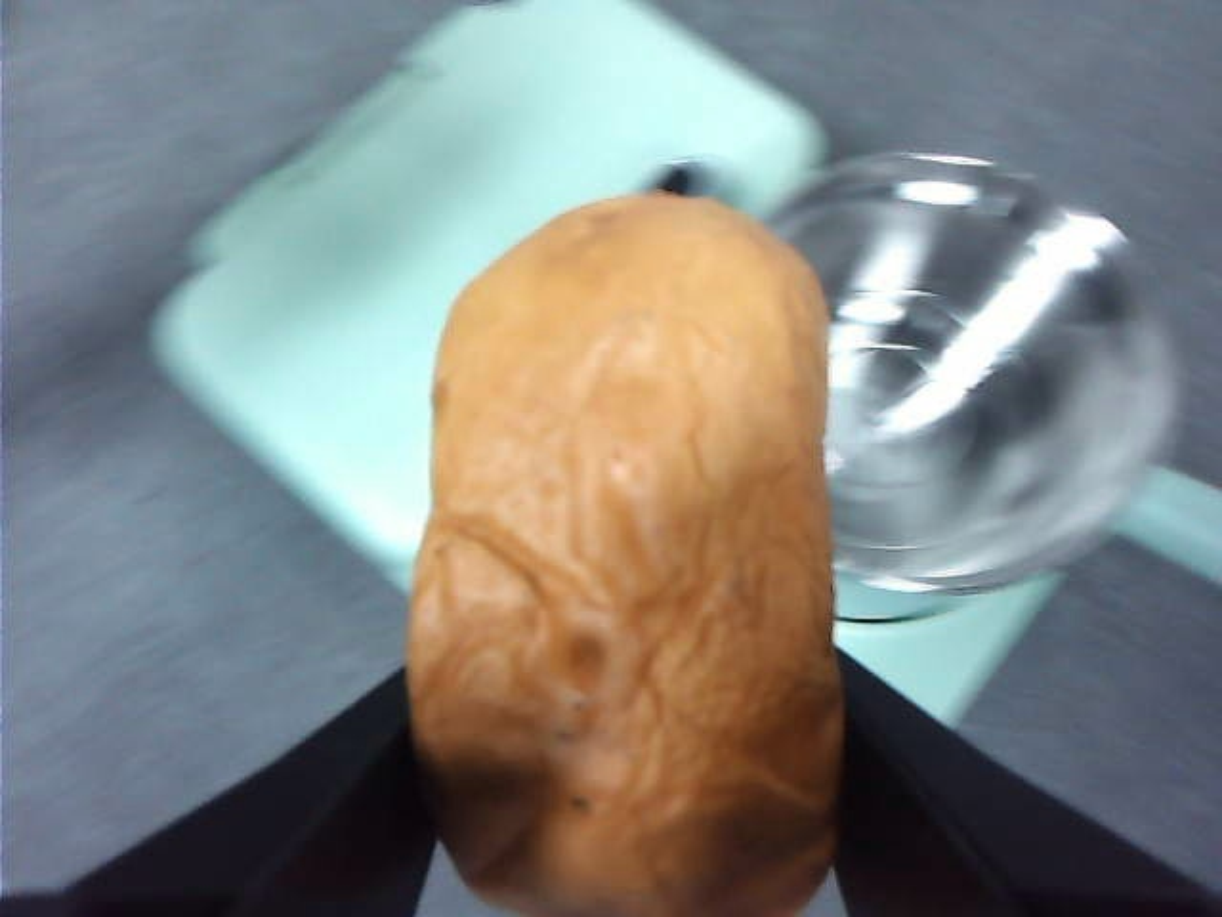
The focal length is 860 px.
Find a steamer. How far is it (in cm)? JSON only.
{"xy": [972, 381], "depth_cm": 34.0}
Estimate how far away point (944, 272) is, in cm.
32.4
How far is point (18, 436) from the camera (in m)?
0.429
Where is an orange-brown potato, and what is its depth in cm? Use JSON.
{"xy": [632, 574], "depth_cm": 7.9}
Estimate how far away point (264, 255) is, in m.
0.362
